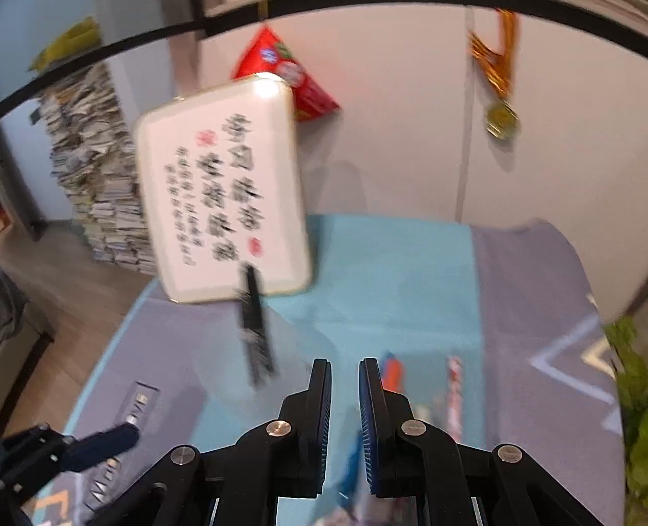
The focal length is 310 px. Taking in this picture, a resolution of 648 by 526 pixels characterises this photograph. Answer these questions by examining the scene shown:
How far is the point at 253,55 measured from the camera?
17.04 inches

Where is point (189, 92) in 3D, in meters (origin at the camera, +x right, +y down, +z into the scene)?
(-0.288, -0.363, 0.552)

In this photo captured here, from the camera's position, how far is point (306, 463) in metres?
0.067

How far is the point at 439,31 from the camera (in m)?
0.377

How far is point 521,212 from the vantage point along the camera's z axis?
53.3 centimetres

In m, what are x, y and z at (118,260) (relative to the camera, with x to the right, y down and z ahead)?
(-1.051, -0.032, 1.355)

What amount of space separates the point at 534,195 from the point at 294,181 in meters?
0.473

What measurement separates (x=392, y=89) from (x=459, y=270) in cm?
34.2

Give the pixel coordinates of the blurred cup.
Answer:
(245, 367)

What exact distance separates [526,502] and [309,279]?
1.032 ft

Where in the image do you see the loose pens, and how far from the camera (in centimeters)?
(454,387), 23.6 centimeters

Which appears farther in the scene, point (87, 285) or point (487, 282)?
point (87, 285)

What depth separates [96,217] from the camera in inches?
46.39

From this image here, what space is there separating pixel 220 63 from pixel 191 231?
42.2 centimetres

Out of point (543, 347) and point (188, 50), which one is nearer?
point (543, 347)

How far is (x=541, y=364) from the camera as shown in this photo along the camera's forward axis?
9.20 inches

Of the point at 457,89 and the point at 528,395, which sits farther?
the point at 457,89

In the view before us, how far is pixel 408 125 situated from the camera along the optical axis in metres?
0.512

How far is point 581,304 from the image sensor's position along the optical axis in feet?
0.884
